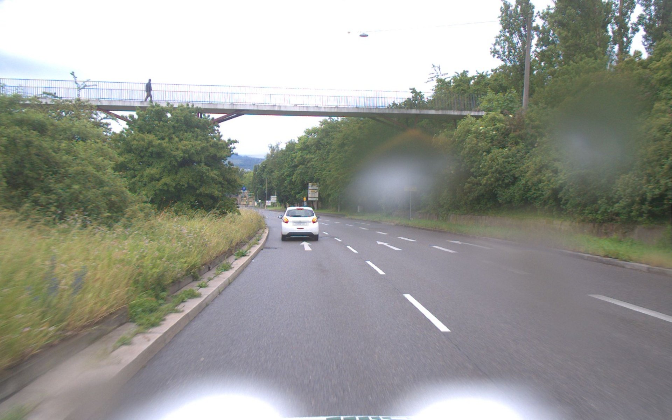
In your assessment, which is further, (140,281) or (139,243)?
(139,243)

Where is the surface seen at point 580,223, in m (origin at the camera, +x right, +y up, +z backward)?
(9.11, -0.60, -21.59)

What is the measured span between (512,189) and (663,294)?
16.9m

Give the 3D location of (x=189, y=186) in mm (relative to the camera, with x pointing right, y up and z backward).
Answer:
(-5707, 713, -21158)

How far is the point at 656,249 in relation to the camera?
15.3 metres

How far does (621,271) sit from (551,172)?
1118 cm

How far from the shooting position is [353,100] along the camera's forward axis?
135 ft

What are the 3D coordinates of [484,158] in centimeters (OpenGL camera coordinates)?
(705, 226, -2779)

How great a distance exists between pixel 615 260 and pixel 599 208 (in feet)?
18.8

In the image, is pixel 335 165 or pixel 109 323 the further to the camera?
pixel 335 165

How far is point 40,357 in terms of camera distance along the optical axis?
460 cm

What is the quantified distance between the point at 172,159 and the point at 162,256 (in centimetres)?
1244

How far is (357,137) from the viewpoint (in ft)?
229

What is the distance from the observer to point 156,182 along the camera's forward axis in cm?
2040

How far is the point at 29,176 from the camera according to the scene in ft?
36.9

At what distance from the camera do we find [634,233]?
18310 millimetres

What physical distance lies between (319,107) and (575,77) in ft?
56.2

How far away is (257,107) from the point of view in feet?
131

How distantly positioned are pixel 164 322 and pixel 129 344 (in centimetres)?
110

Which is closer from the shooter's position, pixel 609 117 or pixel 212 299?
pixel 212 299

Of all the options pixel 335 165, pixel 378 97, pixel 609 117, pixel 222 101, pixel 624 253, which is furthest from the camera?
pixel 335 165

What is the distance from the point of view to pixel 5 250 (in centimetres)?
564

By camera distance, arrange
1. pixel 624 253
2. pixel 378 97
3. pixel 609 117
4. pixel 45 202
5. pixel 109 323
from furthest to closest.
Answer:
pixel 378 97 > pixel 609 117 > pixel 624 253 > pixel 45 202 > pixel 109 323
